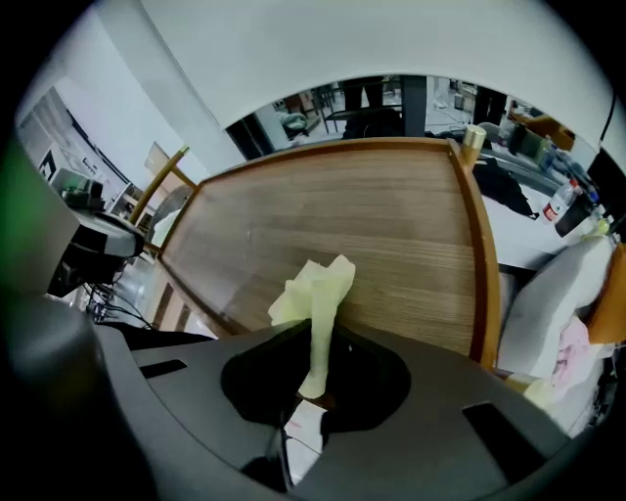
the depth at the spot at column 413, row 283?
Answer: about 0.102 m
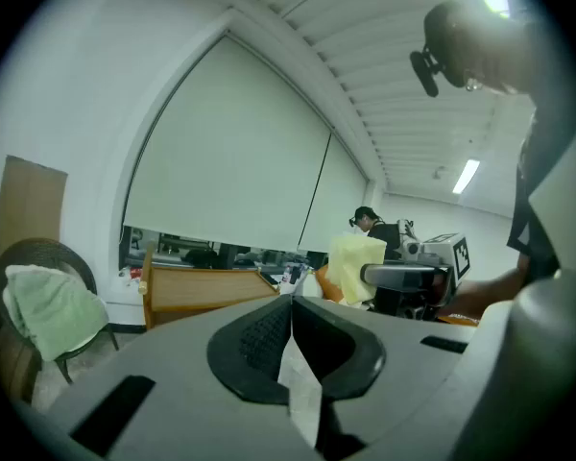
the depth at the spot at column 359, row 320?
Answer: about 0.066 m
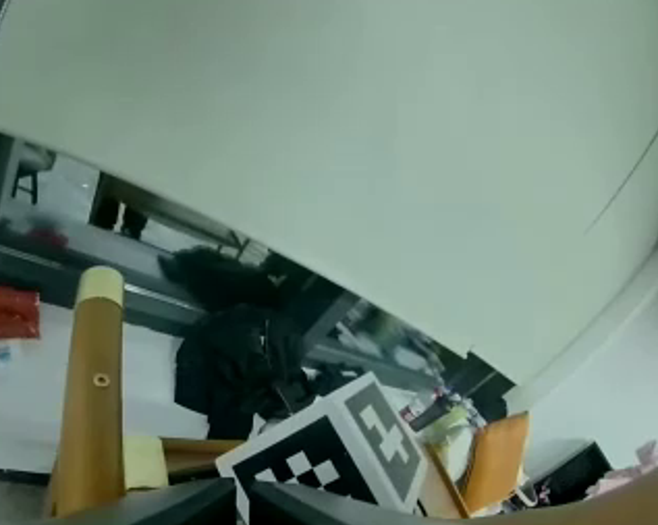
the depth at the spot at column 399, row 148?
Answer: about 0.629 m
